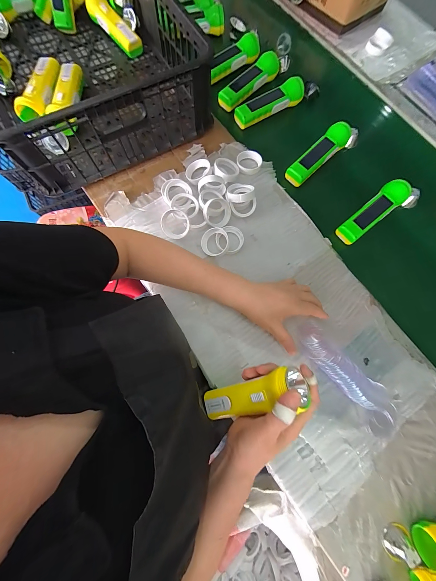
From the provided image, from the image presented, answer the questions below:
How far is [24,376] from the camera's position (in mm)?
133

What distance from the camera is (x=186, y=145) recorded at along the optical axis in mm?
467

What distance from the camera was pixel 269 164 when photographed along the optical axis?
0.463 m

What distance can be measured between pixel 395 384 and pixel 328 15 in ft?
2.565

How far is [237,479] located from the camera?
0.256 metres

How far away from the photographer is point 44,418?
0.151m

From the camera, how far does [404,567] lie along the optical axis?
305mm

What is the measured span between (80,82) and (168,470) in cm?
65.8

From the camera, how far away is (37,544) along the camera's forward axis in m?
0.113

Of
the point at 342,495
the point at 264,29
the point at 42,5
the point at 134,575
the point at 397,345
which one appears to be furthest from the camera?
the point at 264,29

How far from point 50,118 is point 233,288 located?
0.352 m

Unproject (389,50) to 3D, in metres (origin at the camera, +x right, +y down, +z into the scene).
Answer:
(0.384, -0.538, 0.493)

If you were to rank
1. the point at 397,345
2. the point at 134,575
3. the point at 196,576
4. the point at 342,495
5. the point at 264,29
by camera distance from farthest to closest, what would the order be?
the point at 264,29 → the point at 397,345 → the point at 342,495 → the point at 196,576 → the point at 134,575

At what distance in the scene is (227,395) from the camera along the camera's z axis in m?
0.319

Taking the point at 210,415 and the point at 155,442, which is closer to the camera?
the point at 155,442

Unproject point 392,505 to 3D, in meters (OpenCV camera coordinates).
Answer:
(0.259, 0.320, 0.327)

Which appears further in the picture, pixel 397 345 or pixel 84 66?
pixel 84 66

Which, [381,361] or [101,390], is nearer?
[101,390]

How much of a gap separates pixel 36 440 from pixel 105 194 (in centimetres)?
42.2

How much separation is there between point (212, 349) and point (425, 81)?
706 millimetres

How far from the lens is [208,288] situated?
1.119 ft

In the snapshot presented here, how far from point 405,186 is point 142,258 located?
19.01 inches

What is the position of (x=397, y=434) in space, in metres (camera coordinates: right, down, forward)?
(0.288, 0.231, 0.353)
